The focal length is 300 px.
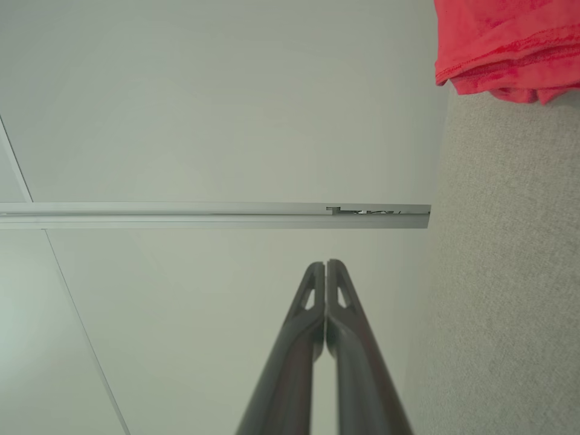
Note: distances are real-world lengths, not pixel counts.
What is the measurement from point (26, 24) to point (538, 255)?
3.091ft

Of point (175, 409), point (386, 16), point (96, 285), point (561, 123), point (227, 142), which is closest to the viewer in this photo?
point (561, 123)

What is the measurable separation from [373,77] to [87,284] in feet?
2.94

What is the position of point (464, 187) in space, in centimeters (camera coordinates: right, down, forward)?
(17.0, -3.0, 27.9)

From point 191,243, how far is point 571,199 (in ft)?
2.53

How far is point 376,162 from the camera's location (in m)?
0.68

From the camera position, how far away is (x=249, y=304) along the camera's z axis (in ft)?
2.79

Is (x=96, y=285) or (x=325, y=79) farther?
(x=96, y=285)

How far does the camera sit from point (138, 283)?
33.25 inches

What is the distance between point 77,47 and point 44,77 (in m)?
0.10

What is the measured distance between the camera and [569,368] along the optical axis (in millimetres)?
138

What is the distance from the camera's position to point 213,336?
0.90 m

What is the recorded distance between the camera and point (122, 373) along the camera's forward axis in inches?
37.78

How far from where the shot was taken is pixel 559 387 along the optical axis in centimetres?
14.4

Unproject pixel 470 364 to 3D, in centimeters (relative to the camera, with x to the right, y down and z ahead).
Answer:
(15.9, 13.0, 23.9)

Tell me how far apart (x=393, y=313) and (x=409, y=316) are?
4.4 centimetres

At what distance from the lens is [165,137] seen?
71.4 centimetres

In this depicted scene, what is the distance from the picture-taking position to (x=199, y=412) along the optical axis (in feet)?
3.30

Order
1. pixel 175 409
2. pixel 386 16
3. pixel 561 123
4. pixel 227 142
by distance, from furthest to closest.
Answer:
pixel 175 409 → pixel 227 142 → pixel 386 16 → pixel 561 123

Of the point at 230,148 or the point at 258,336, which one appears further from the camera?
the point at 258,336

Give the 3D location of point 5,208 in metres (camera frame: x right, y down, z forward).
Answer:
(-0.710, -0.020, 0.794)

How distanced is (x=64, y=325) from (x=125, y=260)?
320 mm
